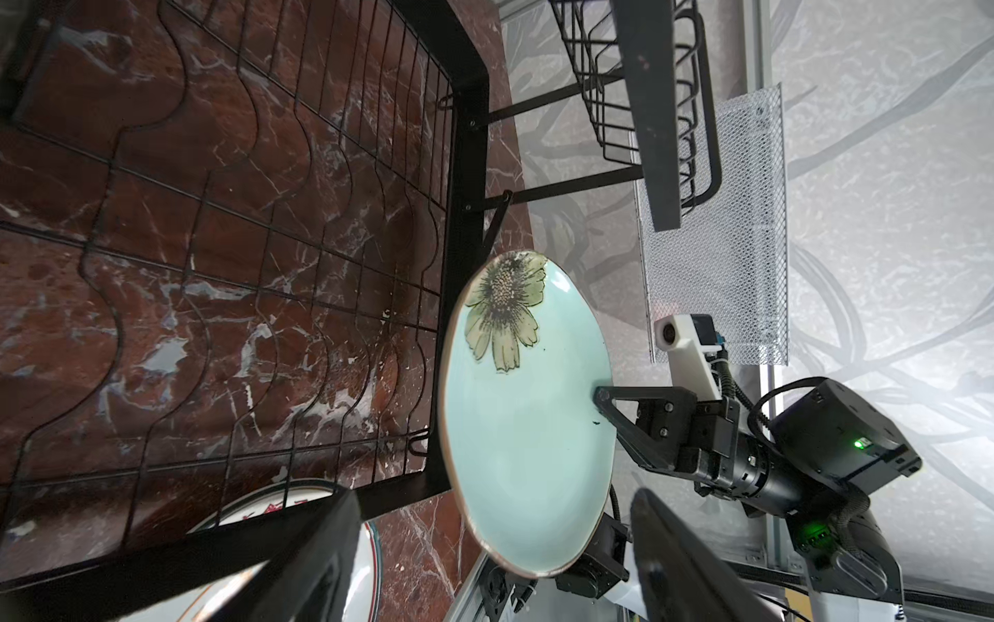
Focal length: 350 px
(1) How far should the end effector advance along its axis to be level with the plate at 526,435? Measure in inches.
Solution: 4.5 inches forward.
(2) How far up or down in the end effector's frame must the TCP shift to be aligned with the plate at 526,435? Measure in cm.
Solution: Move 8.9 centimetres down.
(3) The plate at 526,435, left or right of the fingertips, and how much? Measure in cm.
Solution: 2.3 centimetres right, approximately.
